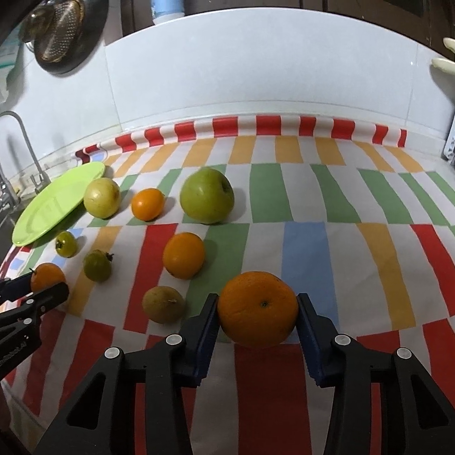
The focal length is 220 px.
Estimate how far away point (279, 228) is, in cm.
19.3
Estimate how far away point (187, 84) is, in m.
0.291
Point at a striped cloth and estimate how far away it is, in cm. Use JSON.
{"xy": [376, 231], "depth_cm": 18.7}
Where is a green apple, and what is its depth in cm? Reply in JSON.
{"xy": [206, 193], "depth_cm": 16.9}
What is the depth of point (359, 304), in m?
0.139
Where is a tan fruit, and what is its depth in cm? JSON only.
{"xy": [163, 305], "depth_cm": 12.3}
